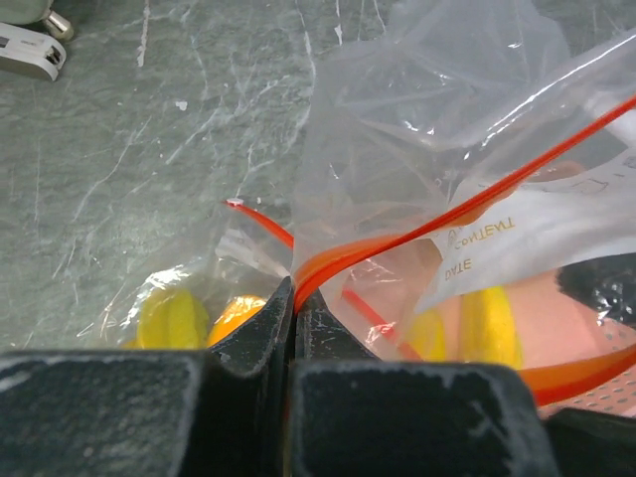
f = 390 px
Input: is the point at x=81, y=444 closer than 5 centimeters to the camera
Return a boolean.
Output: true
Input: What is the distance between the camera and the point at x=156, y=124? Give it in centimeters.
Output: Somewhere near 40.3 centimeters.
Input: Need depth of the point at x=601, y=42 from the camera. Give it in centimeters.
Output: That's 51.2 centimeters.
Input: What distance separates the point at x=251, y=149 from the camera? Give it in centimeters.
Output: The depth is 41.0 centimeters.
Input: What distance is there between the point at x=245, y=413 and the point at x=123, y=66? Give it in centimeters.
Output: I get 46.6 centimeters.
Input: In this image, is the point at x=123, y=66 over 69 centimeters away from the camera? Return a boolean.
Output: false
